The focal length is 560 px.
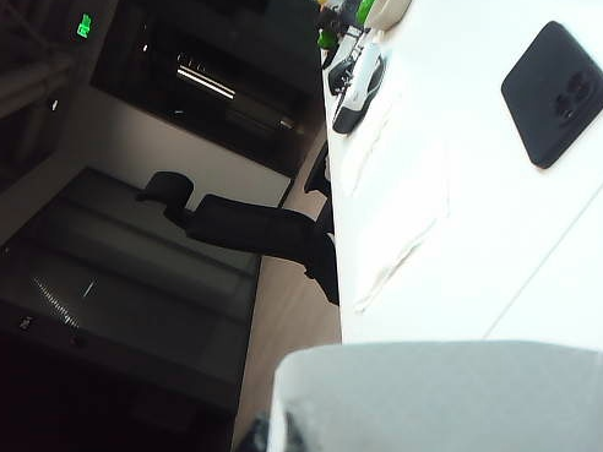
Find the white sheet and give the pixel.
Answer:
(508, 417)

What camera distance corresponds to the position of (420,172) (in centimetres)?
67.1

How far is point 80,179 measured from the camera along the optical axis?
534.9 centimetres

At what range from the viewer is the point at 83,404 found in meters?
3.514

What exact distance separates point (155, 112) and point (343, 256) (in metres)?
4.907

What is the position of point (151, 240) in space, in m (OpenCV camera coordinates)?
(-1.305, 0.126, 4.949)

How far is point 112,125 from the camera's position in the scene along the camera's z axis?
17.614 feet

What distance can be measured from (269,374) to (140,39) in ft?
11.032

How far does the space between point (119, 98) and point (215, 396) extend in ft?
9.808

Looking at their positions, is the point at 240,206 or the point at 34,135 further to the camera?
the point at 34,135

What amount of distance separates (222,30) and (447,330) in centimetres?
508.8

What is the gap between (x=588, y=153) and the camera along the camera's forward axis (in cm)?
38.4

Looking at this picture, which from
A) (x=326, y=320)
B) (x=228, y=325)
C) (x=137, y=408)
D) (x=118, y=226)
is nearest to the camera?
(x=326, y=320)

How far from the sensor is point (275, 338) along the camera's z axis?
3.680m

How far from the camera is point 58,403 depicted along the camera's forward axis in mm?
3455

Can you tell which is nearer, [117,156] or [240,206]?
[240,206]

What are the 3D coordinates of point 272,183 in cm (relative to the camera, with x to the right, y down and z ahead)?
(-28.9, -43.2, 560.6)

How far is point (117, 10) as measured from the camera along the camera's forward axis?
502.5 centimetres
